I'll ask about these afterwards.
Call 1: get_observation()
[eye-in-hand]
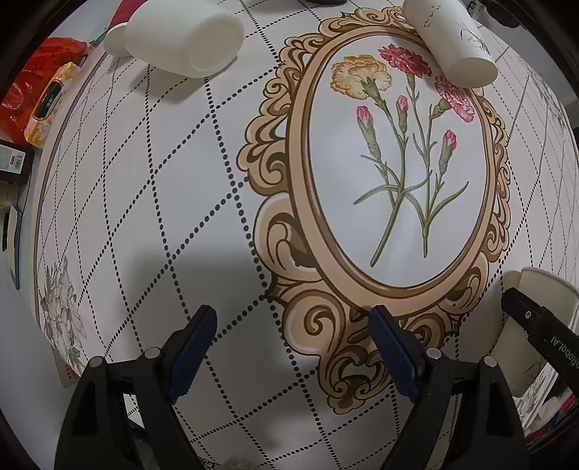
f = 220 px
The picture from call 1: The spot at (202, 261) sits 13.4 cm from the camera.
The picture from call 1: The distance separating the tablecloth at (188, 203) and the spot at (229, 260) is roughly 4.8 cm.
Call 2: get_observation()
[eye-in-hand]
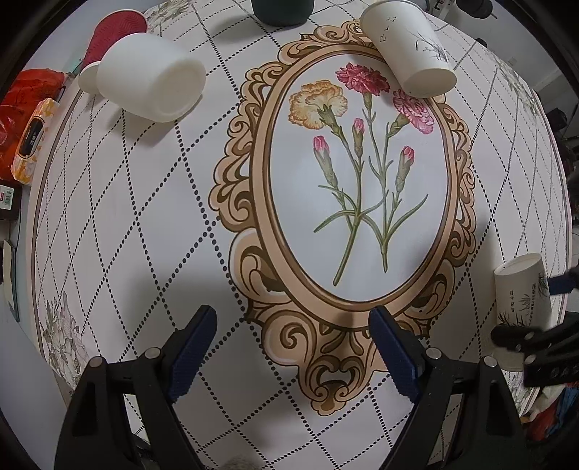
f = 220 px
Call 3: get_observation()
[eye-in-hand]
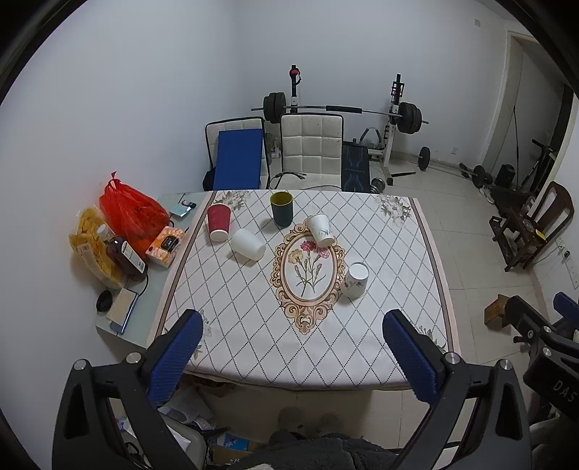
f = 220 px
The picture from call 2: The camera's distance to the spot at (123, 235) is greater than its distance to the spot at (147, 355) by 8.6 cm.
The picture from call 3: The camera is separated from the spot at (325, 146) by 137.6 cm.
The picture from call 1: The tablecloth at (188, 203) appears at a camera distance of 13.5 cm.
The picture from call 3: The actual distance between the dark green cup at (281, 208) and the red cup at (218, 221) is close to 22.4 cm.
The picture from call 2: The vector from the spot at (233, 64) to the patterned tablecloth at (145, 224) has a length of 17.2 cm.
